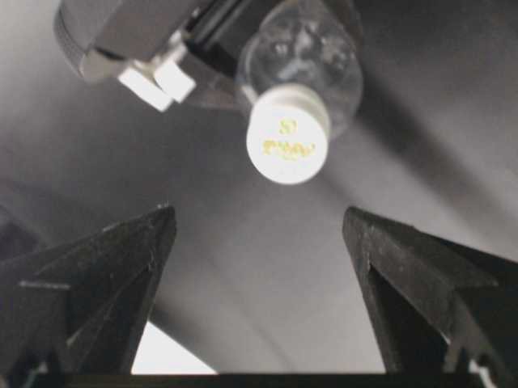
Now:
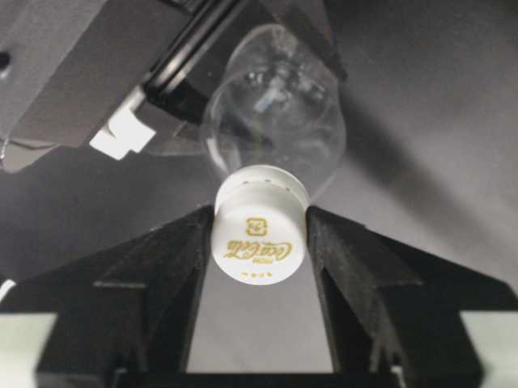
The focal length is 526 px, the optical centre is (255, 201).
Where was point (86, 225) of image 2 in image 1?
[120, 190]
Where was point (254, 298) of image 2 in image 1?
[273, 265]
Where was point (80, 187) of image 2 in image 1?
[116, 153]
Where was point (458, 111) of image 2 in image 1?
[466, 82]
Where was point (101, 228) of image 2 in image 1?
[134, 192]
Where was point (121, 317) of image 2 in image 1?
on the gripper
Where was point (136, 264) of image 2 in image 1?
on the gripper
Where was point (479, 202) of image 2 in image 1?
[487, 171]
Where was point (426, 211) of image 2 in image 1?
[436, 179]
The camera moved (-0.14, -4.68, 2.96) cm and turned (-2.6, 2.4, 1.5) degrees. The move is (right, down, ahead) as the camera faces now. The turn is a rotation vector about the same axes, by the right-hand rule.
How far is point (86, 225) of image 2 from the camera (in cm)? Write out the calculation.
Match in image 1: (120, 190)
Lens distortion: small
With the camera's turn undone = (120, 190) rotated by (2.6, -2.4, -1.5) degrees = (95, 170)
Parallax in y = 170 - 225 = -55 px
Pixels from centre = 170 - 201 = -31 px
Depth = (focal length × move down - pixels from centre × move ahead) / parallax = (526 × (-4.68) - (-31) × 2.96) / (-55) = (-2461.68 - (-91.76)) / (-55) = -2369.92 / (-55) = 43.1 cm
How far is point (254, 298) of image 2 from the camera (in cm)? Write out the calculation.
Match in image 1: (273, 265)
Lens distortion: small
With the camera's turn undone = (273, 265) rotated by (2.6, -2.4, -1.5) degrees = (252, 241)
Parallax in y = 241 - 298 = -57 px
Pixels from centre = 241 - 201 = 40 px
Depth = (focal length × move down - pixels from centre × move ahead) / parallax = (526 × (-4.68) - 40 × 2.96) / (-57) = (-2461.68 - 118.4) / (-57) = -2580.08 / (-57) = 45.3 cm
